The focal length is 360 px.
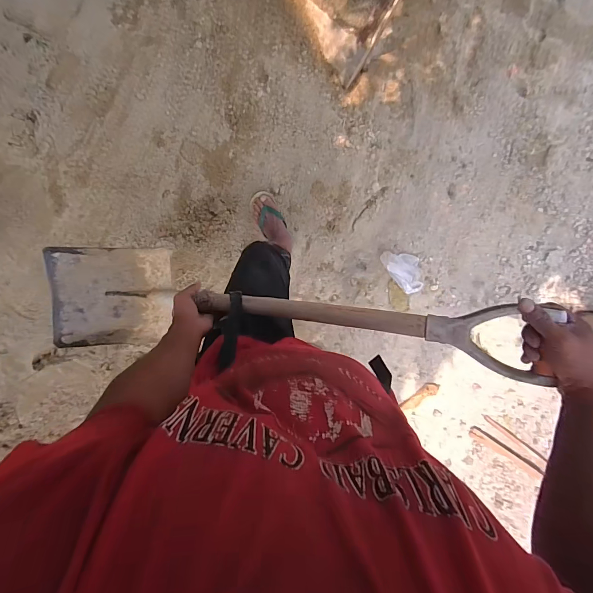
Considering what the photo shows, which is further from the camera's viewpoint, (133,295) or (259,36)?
(259,36)

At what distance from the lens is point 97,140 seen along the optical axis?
3.898ft

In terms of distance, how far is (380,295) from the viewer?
1.44 meters

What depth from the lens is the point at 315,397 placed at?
389 mm

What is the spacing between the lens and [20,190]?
1144mm

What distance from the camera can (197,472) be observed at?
0.768 ft

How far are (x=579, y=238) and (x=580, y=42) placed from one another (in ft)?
2.51

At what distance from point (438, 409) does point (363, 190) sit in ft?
2.94

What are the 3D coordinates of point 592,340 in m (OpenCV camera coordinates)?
(0.382, 0.051, 0.503)

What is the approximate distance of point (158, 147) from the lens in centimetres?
124.5

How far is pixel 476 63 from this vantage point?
1.33m

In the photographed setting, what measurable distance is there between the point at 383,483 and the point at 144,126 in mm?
1375

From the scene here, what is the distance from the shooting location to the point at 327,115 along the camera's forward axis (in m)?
1.32

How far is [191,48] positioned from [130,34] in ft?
0.87

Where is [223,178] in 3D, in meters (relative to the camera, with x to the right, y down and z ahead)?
(-0.283, -0.454, 1.291)

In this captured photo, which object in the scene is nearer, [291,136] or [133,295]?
[133,295]

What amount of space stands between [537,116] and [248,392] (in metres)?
1.61

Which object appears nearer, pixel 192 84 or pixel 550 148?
pixel 192 84

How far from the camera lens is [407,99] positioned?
133.5 centimetres

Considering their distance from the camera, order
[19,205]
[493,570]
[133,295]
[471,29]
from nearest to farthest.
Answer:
[493,570]
[133,295]
[19,205]
[471,29]

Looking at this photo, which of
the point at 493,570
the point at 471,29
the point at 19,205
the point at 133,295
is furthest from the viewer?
the point at 471,29

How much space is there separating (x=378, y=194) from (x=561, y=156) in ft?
2.29

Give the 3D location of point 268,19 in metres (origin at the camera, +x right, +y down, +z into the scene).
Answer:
(-0.106, -1.026, 1.190)
